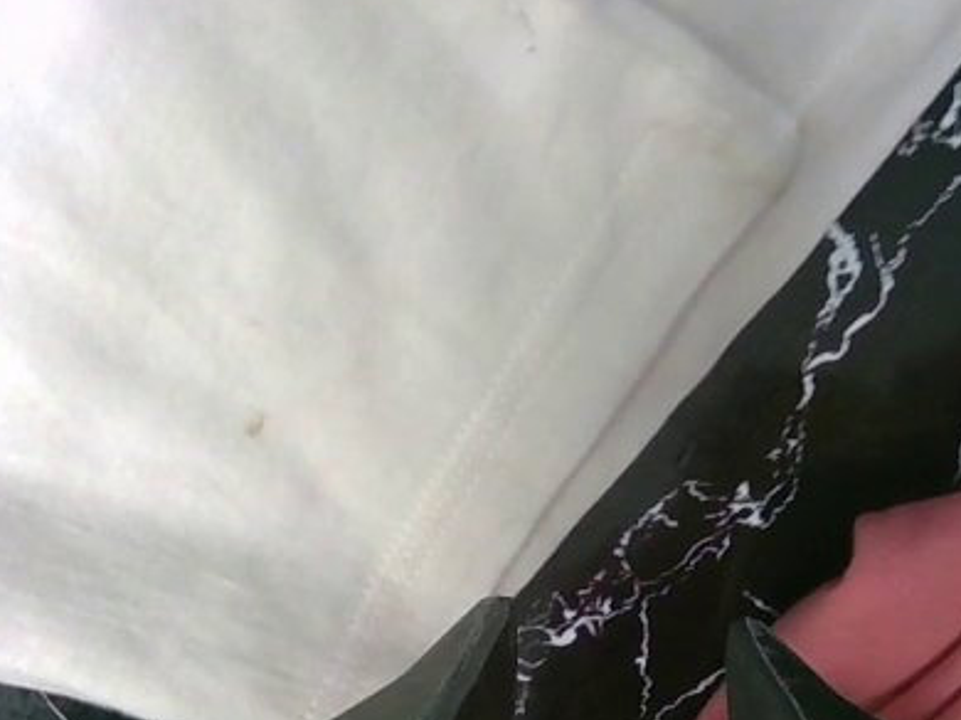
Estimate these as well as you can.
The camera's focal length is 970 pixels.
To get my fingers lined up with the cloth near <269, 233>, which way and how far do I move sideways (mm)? Maybe 50mm to the left.
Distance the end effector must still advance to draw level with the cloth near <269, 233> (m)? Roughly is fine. About 0.04m.
